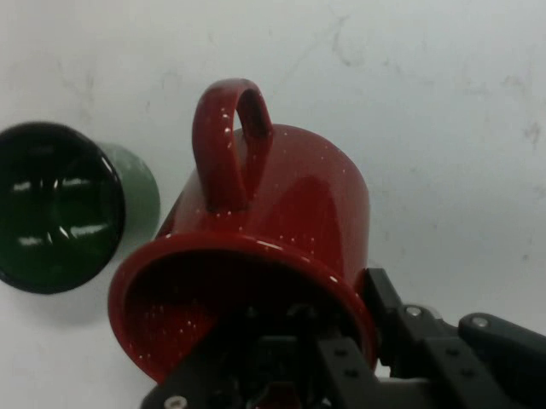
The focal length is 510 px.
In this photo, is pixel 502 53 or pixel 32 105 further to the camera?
pixel 32 105

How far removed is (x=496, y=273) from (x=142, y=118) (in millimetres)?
249

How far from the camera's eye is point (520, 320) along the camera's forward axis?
327 mm

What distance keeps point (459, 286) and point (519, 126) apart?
0.106 metres

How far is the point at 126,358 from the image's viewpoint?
35.5 centimetres

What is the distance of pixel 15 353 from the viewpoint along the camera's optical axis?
1.190ft

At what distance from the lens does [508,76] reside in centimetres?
31.9

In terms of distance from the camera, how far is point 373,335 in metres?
0.148

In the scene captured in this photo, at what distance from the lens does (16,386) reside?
0.364 metres

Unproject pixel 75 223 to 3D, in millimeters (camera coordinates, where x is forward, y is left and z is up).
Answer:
(346, 132, -13)

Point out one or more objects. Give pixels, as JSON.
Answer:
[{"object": "handle", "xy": [230, 141]}]

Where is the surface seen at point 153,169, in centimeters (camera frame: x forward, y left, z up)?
(34.6, 8.0, 2.3)

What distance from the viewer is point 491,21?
319 mm

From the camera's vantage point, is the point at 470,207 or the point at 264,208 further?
the point at 470,207

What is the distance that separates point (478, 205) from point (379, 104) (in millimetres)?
89

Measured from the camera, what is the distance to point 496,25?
1.045ft

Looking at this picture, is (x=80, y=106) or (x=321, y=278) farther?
(x=80, y=106)

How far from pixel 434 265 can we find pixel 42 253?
24.1cm
